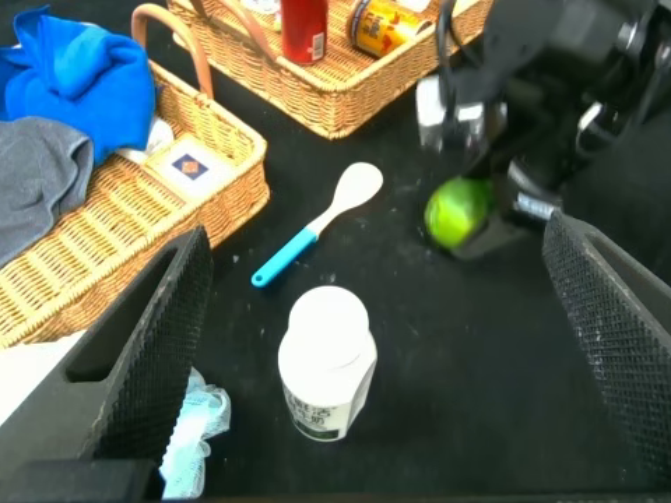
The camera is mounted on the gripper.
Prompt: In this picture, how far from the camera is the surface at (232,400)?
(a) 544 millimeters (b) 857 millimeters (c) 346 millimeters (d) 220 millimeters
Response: c

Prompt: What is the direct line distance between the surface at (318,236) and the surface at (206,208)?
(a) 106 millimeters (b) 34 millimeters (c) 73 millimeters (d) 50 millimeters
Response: a

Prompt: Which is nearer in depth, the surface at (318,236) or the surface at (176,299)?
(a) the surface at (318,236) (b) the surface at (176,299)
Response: b

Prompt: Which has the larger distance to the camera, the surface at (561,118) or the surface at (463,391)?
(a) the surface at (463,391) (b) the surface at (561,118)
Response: a

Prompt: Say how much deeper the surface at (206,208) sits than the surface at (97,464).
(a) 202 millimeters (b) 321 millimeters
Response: b

